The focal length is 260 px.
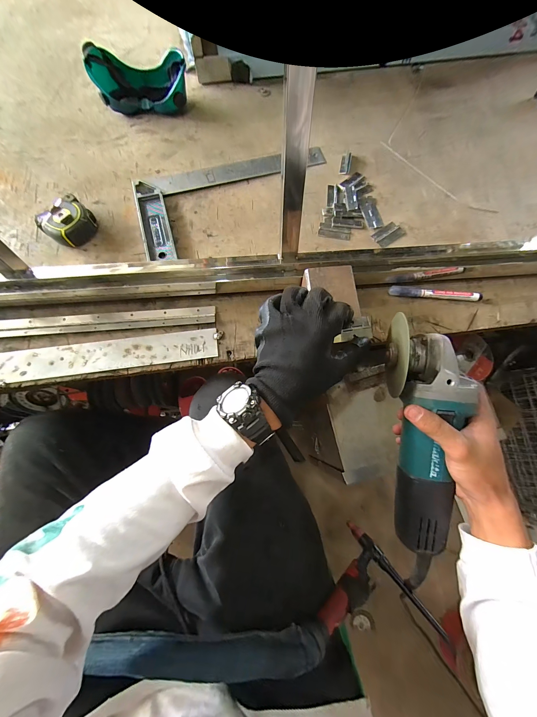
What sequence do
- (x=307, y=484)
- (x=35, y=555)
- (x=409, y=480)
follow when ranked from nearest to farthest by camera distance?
1. (x=35, y=555)
2. (x=409, y=480)
3. (x=307, y=484)

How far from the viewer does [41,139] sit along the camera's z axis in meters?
0.513

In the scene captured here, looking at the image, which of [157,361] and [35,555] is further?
[157,361]

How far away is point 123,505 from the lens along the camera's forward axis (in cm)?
21.9

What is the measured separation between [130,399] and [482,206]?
736 millimetres

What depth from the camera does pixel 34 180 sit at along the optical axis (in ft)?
1.587

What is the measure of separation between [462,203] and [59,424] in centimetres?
76.8

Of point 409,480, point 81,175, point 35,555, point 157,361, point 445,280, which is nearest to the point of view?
point 35,555

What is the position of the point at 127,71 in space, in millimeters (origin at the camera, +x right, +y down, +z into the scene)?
(-279, -568, 523)

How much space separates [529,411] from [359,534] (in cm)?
95.1

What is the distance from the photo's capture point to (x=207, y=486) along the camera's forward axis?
24.1 centimetres

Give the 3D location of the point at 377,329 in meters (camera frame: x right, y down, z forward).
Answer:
(0.164, -0.043, 0.396)

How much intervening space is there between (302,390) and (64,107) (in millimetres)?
764

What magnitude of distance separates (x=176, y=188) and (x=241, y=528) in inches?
21.48

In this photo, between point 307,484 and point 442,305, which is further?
point 307,484

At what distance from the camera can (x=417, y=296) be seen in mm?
410

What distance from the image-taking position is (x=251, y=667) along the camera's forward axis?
0.248 meters

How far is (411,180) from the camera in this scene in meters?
0.487

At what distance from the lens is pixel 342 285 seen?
345mm

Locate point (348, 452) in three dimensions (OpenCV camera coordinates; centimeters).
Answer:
(13.8, 16.2, 45.3)

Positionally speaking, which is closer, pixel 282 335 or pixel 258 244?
pixel 282 335

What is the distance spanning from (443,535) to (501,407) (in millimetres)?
970

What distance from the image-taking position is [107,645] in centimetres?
26.7
